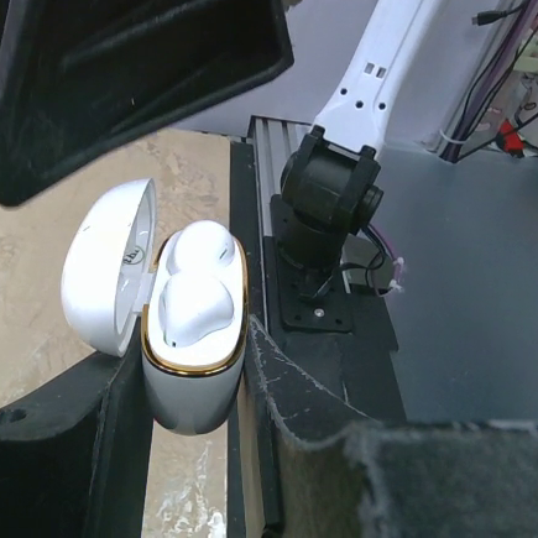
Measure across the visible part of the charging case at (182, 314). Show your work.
Actual span ≈ 4.7 cm
Endpoints: (88, 213), (239, 375)
Span in pixels = √((239 − 88)² + (375 − 213)²) = 221 px
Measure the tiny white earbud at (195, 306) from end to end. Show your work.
Actual span ≈ 1.6 cm
Endpoints: (158, 315), (231, 298)
Span in pixels = √((231 − 158)² + (315 − 298)²) = 75 px
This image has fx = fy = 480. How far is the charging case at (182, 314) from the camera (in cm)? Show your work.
Distance from the camera = focal length × actual span ÷ span in pixels = 480 × 4.7 ÷ 221 = 10.2 cm
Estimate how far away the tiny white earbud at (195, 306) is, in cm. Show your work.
Distance from the camera = focal length × actual span ÷ span in pixels = 480 × 1.6 ÷ 75 = 10.2 cm
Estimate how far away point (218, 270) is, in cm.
11.2
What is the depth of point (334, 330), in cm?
45.8
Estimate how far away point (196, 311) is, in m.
0.099
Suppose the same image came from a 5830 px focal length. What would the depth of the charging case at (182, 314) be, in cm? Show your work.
Distance from the camera = focal length × actual span ÷ span in pixels = 5830 × 4.7 ÷ 221 = 124.0 cm
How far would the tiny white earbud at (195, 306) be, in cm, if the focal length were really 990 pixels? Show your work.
Distance from the camera = focal length × actual span ÷ span in pixels = 990 × 1.6 ÷ 75 = 21.1 cm
